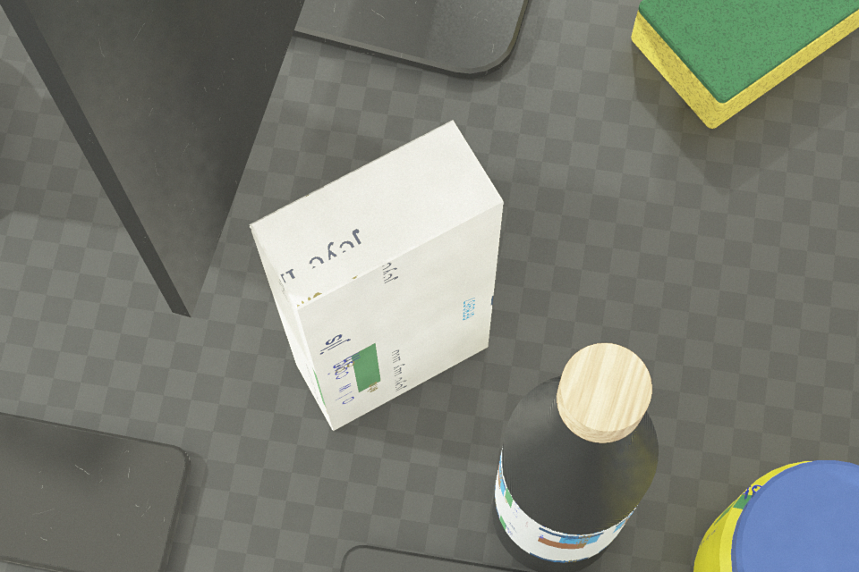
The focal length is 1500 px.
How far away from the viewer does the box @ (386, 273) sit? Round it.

Close to 0.56 m.

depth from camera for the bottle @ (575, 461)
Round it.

About 0.54 m.

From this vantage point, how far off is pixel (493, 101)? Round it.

I'd say 0.78 m.

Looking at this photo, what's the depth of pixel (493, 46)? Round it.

0.78 m from the camera.

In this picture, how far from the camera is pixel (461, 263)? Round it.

Pixel (461, 263) sits about 0.60 m away.

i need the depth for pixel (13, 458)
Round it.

Roughly 0.71 m.

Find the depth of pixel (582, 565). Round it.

I'd estimate 0.69 m.

